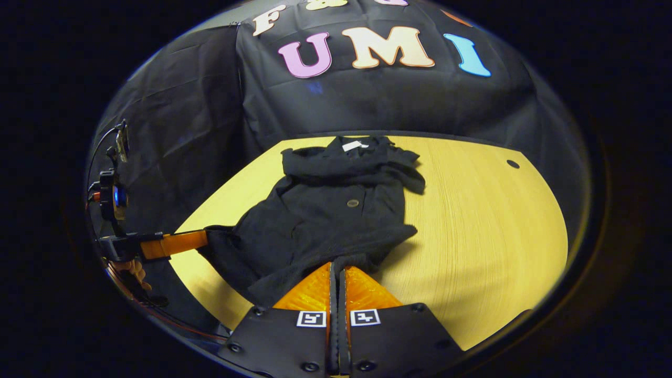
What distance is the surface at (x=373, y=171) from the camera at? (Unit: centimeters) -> 33.6 centimeters
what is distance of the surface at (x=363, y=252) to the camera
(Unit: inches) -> 7.3 inches
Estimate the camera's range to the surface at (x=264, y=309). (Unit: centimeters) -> 7.0 centimeters
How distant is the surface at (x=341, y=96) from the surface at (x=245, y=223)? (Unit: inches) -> 29.3 inches
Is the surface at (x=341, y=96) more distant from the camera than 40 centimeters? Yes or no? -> yes
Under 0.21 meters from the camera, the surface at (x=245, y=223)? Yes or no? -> no
